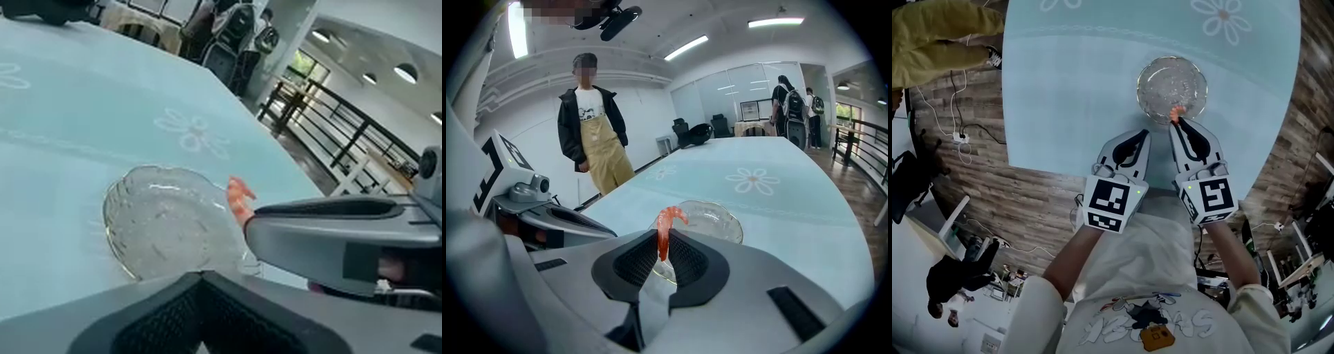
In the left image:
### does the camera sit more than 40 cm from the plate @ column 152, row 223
No.

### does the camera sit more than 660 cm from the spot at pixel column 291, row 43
No.

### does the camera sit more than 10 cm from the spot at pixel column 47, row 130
Yes.

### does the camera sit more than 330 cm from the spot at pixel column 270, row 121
Yes.

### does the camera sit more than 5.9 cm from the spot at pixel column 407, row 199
Yes.

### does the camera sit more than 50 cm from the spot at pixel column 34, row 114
No.

